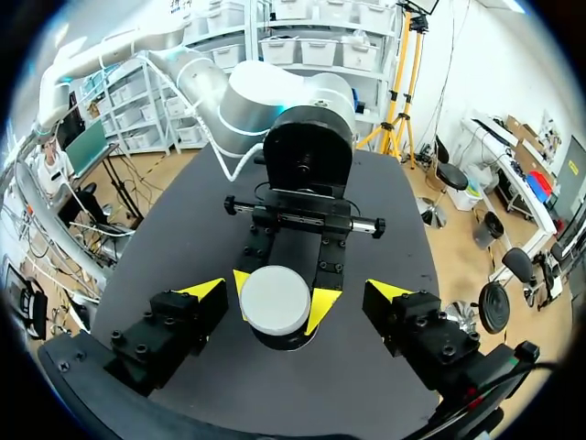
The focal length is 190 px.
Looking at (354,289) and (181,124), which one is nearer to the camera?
(354,289)

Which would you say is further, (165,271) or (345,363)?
(165,271)

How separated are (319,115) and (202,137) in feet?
7.003

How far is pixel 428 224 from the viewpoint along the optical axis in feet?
4.541

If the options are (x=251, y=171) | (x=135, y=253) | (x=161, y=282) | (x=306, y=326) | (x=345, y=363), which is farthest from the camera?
(x=251, y=171)

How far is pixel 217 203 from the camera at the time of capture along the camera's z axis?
42.4 cm

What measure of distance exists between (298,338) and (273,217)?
102mm

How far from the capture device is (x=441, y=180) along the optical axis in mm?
1116

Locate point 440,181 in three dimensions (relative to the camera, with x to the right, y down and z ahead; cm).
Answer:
(149.3, -35.6, 157.7)

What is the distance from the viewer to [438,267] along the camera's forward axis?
1.113 metres

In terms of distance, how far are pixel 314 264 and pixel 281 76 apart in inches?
12.49

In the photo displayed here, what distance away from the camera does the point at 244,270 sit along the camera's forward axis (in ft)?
0.445

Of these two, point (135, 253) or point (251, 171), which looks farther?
point (251, 171)

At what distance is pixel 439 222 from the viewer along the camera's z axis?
1.373 metres

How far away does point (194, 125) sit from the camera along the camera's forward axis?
1757 mm

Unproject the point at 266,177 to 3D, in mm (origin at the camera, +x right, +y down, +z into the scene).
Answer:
(-79, -101, 492)

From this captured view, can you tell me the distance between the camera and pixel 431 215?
142.2cm

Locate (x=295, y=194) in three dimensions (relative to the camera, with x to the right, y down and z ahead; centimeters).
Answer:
(-0.2, -1.9, 17.0)

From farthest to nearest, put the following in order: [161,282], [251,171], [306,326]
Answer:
[251,171]
[161,282]
[306,326]

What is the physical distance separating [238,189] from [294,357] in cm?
38.1

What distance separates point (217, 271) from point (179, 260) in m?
0.090

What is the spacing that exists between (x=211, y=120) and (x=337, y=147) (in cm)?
28.2

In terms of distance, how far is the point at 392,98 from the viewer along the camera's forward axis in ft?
3.850
